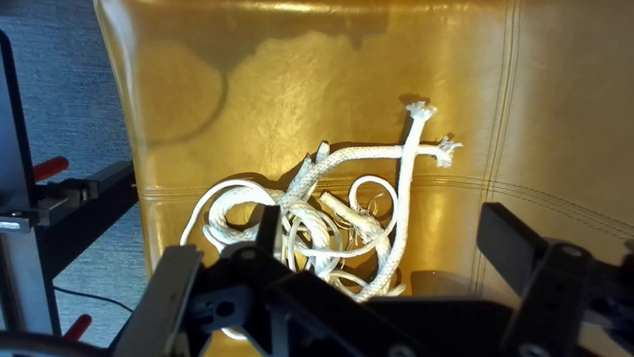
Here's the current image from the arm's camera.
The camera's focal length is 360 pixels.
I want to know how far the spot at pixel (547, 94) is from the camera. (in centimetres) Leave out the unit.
34.3
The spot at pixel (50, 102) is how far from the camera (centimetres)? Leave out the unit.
107.1
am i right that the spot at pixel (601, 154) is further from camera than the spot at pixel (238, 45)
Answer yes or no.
no
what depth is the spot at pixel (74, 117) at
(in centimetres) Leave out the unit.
109.5
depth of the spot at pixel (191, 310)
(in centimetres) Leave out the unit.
9.8
